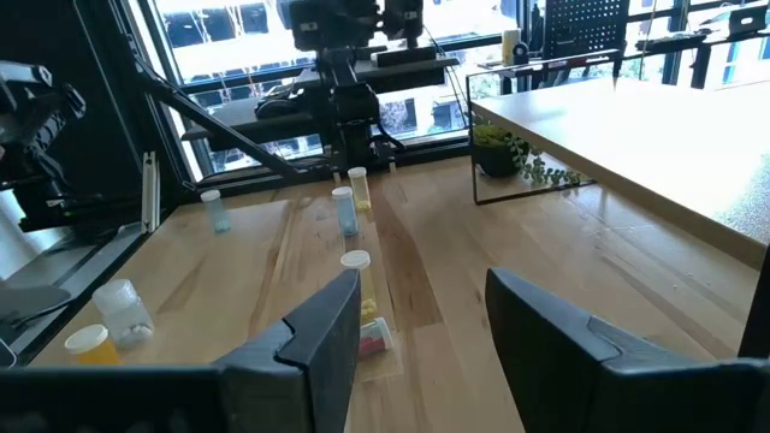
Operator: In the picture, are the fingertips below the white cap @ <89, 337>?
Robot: no
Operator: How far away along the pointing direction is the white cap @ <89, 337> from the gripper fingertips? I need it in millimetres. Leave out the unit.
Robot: 154
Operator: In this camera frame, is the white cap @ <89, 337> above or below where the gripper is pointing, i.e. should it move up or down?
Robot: down
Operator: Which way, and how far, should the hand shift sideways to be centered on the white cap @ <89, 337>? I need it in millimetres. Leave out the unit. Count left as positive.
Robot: 250
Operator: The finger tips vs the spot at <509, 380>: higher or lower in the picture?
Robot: higher
